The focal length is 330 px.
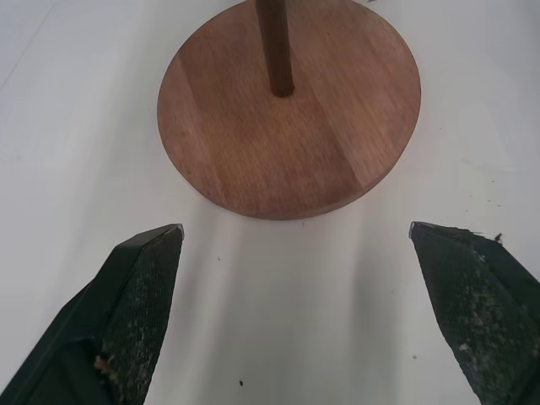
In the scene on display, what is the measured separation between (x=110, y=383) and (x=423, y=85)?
0.19 m

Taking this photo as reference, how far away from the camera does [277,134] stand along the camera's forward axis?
16.6 centimetres

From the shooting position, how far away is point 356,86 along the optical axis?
168mm

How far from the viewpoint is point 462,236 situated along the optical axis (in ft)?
0.26

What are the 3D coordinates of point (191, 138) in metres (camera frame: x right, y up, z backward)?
(-0.041, 0.034, -0.174)

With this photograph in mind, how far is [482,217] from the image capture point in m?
0.15

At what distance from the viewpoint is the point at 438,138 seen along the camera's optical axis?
16.6cm

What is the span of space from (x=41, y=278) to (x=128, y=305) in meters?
0.14

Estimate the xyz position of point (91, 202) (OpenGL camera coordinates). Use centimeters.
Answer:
(-10.0, 0.0, -18.5)

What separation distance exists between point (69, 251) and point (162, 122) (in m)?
0.09

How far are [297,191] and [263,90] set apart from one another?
0.06 m

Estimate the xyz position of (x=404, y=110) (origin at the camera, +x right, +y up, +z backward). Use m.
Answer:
(0.065, 0.045, -0.161)

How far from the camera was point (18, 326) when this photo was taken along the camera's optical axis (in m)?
0.17

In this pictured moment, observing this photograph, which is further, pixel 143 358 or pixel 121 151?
pixel 121 151

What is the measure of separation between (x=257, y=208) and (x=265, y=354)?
0.07 metres

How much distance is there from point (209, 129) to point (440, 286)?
130mm

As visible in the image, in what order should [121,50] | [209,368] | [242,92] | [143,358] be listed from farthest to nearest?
[121,50] → [242,92] → [209,368] → [143,358]

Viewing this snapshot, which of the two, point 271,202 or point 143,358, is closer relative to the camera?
point 143,358

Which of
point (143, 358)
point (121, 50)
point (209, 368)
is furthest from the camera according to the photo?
point (121, 50)

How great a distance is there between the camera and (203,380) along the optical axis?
0.481 ft

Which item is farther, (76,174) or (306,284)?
(76,174)

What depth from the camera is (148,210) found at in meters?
0.18

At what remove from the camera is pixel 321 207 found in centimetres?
15.2
